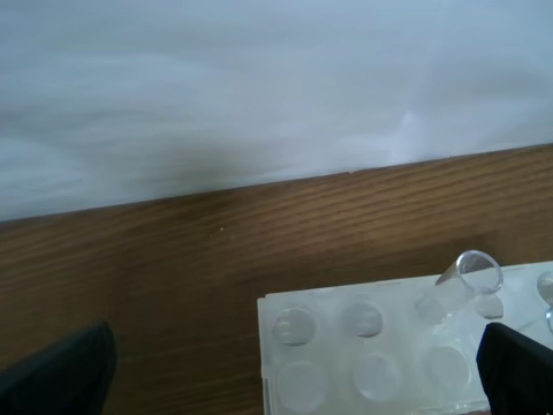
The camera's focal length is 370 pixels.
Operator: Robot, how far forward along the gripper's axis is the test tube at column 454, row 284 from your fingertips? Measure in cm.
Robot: 6.3 cm.
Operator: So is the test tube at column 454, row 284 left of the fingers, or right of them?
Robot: Right.
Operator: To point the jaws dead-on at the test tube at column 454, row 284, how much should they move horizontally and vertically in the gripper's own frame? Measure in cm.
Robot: 6.9 cm right, then 2.8 cm down.
